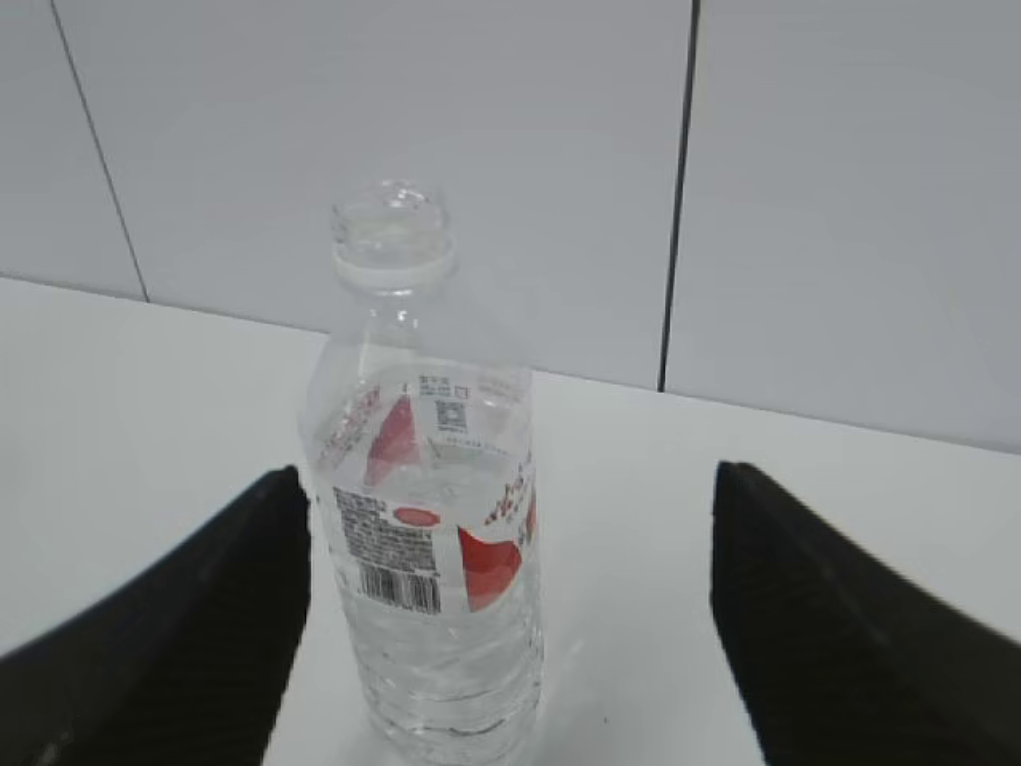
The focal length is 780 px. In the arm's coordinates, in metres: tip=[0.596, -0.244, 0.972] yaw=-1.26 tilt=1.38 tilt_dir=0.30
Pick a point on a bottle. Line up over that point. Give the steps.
Bottle: pixel (423, 495)
Spot straight below the gripper: below the picture
Gap right in the picture ~ -0.017 m
Gap up in the picture ~ 0.068 m
Picture right, in the arm's axes = (cos(yaw), sin(yaw)) = (cos(-1.26), sin(-1.26)) = (0.306, -0.952)
Picture up, in the arm's axes = (-sin(yaw), cos(yaw)) = (0.952, 0.306)
Move = gap right * picture right + gap up * picture up = -0.017 * (0.306, -0.952) + 0.068 * (0.952, 0.306) = (0.060, 0.037) m
Target = tip + move = (0.596, -0.244) + (0.060, 0.037) = (0.656, -0.207) m
Distance to move = sqrt(0.060**2 + 0.037**2) = 0.070 m
Lined up already (within 0.02 m)? 0.070 >= 0.02, so no
